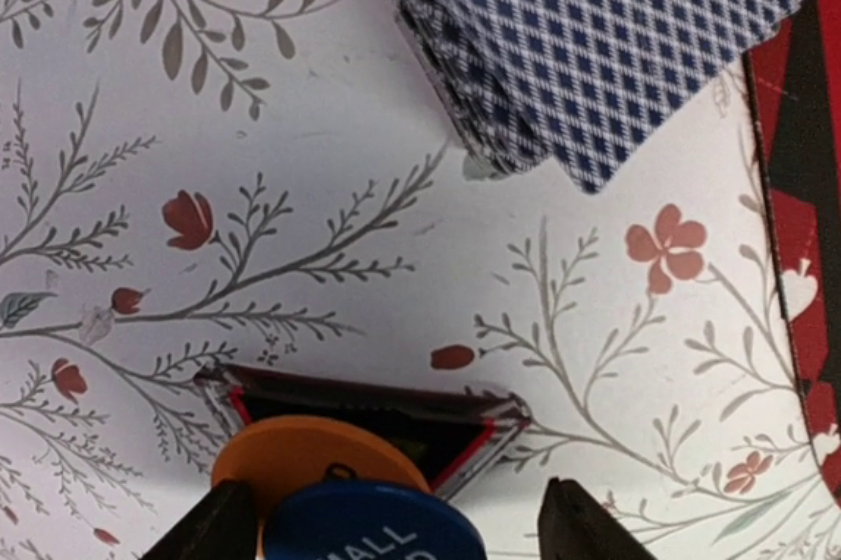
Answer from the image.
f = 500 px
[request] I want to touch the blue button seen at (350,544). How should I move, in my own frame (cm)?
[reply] left: 1.0 centimeters, down: 0.3 centimeters and back: 0.8 centimeters
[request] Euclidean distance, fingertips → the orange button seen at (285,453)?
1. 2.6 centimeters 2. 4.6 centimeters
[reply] 1. 2.6 centimeters
